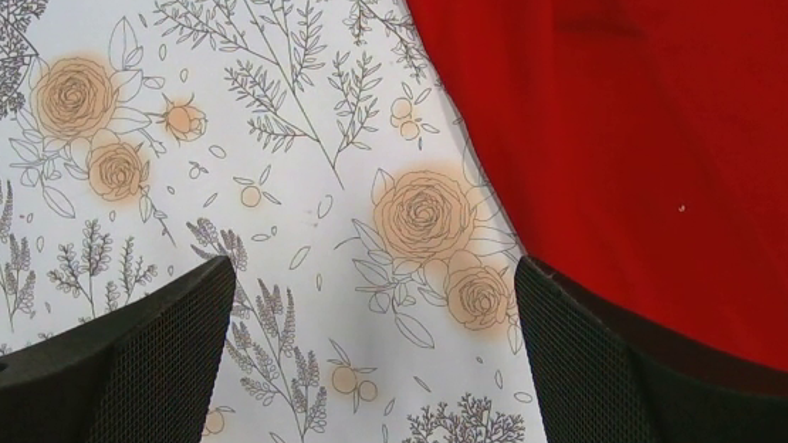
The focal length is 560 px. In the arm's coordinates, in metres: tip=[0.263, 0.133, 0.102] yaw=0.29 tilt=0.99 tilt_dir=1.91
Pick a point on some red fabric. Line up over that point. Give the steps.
Red fabric: at (622, 7)
Going straight down, the gripper lands at: (391, 267)
Offset right in the image ≈ 0.099 m
Offset up in the image ≈ 0.109 m
Image right, in the arm's axes = (cos(yaw), sin(yaw)) = (cos(0.29), sin(0.29)) = (0.958, 0.286)
Image up, in the arm's axes = (-sin(yaw), cos(yaw)) = (-0.286, 0.958)
Move = offset right · image right + offset up · image up = 0.099 · (0.958, 0.286) + 0.109 · (-0.286, 0.958) = (0.064, 0.133) m
New position = tip + move = (0.263, 0.133) + (0.064, 0.133) = (0.327, 0.266) m
Length of the move = √(0.064² + 0.133²) = 0.148 m
Lined up before the move (within 0.02 m)? 0.148 ≥ 0.02, so no
